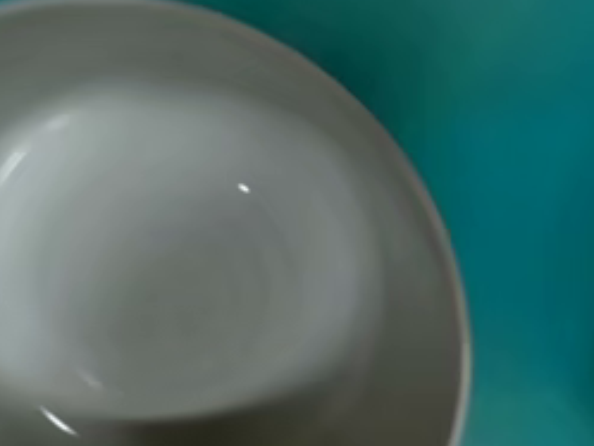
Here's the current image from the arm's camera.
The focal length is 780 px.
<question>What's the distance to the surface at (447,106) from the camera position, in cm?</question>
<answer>16.7 cm</answer>
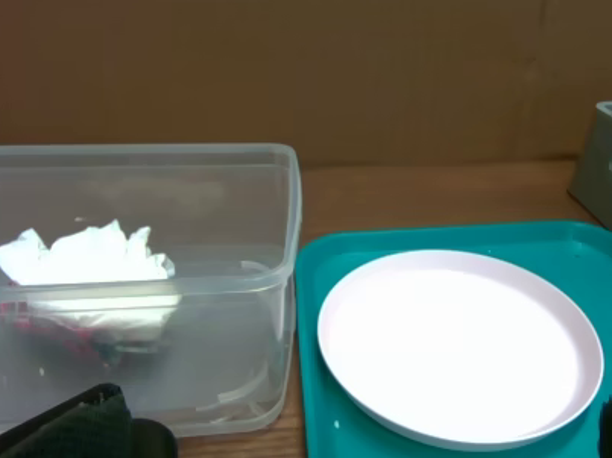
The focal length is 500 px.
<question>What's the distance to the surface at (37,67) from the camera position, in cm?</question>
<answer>55.7 cm</answer>
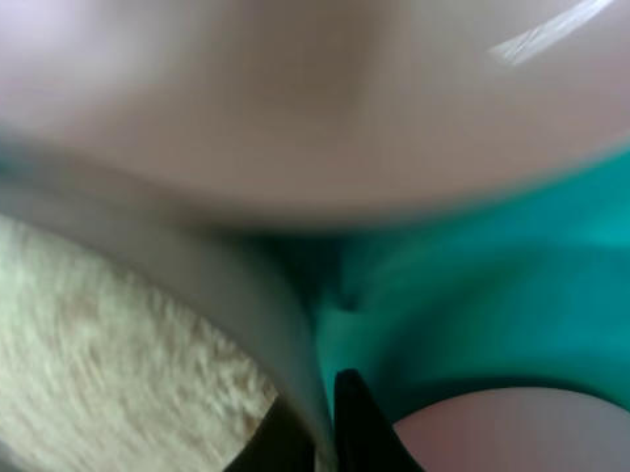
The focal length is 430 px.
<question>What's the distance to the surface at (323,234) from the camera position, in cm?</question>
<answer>10.2 cm</answer>
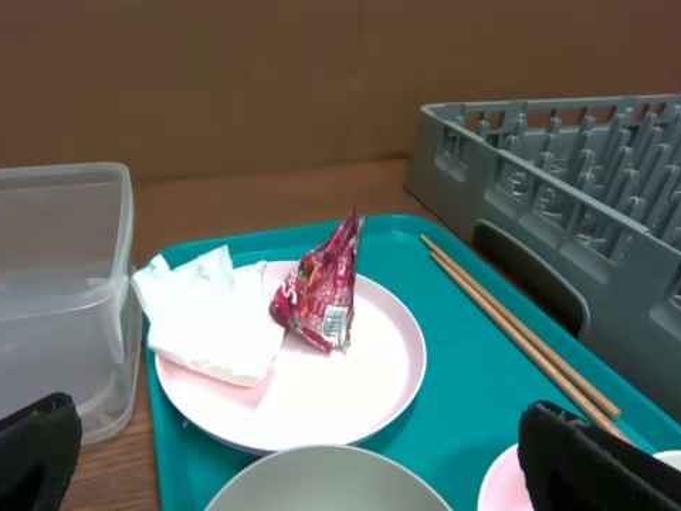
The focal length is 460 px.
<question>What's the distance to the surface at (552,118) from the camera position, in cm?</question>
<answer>63.5 cm</answer>
